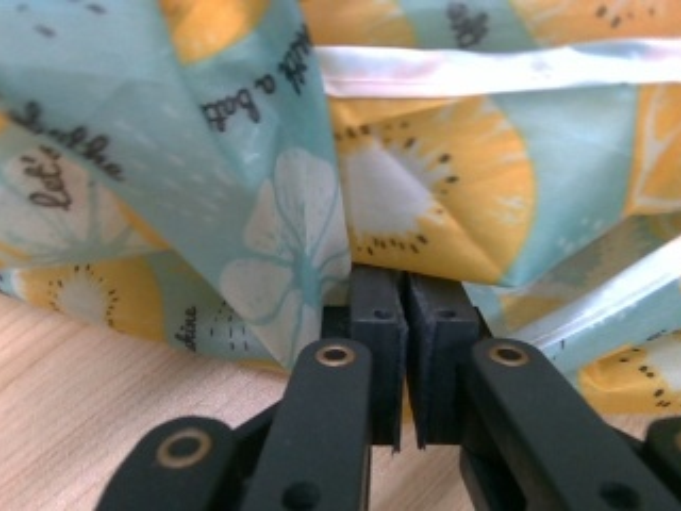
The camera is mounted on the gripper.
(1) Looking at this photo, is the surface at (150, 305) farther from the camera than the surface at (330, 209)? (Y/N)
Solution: Y
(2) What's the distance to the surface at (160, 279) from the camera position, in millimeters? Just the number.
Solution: 125
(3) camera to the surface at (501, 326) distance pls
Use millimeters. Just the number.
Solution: 98
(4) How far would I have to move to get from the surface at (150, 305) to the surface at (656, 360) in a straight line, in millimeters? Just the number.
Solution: 127
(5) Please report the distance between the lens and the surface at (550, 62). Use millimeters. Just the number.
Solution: 91
